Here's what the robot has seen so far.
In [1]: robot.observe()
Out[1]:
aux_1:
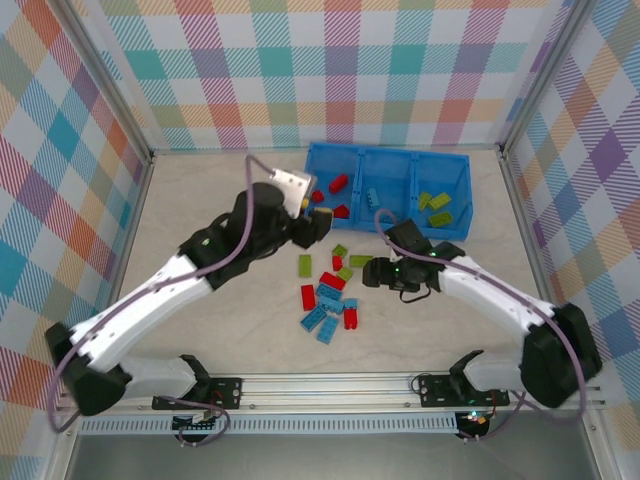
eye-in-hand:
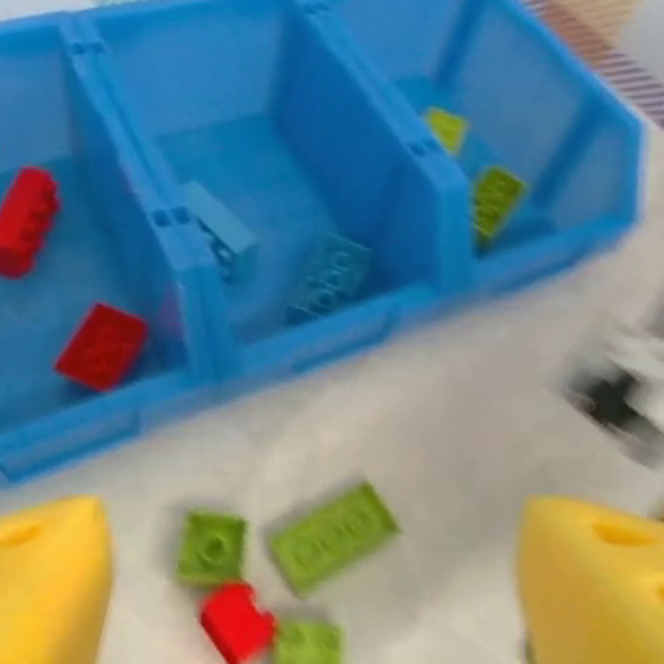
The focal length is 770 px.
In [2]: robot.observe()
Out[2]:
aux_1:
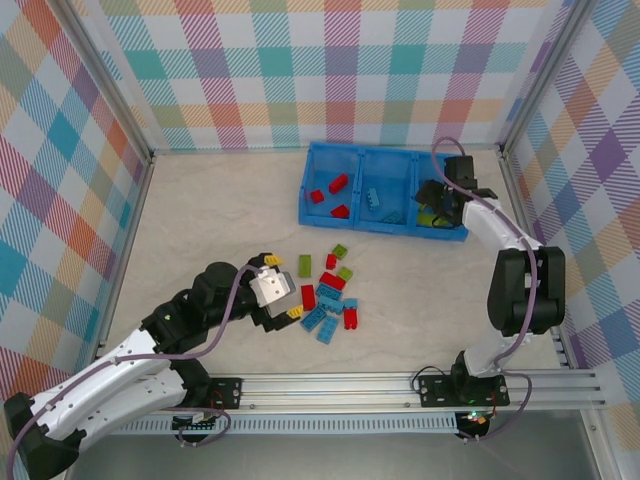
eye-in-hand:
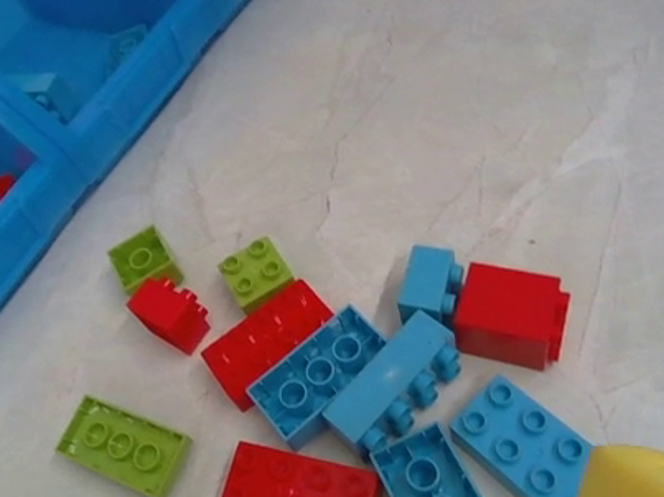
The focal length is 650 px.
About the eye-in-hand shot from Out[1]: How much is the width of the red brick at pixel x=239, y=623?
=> Approximately 2.6 cm.
